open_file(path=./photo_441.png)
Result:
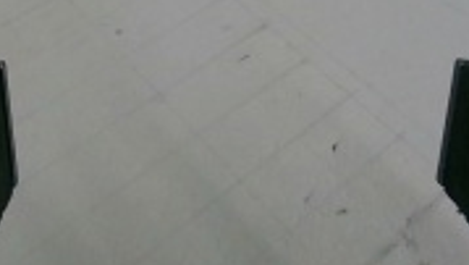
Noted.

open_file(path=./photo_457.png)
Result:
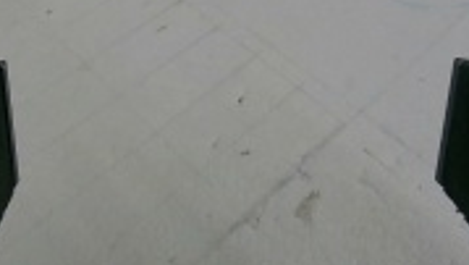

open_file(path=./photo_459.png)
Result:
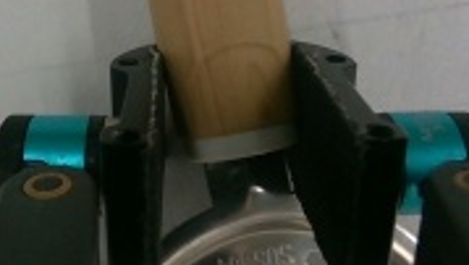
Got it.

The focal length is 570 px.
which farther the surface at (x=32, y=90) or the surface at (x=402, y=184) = the surface at (x=32, y=90)
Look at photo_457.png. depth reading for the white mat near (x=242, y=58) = 20.5 cm
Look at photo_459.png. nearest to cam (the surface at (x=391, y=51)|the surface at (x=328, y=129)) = the surface at (x=328, y=129)
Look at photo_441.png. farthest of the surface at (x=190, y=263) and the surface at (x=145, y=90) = the surface at (x=145, y=90)
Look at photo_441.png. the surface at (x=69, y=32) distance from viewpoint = 19.3 cm
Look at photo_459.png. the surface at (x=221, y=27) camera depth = 8.1 cm
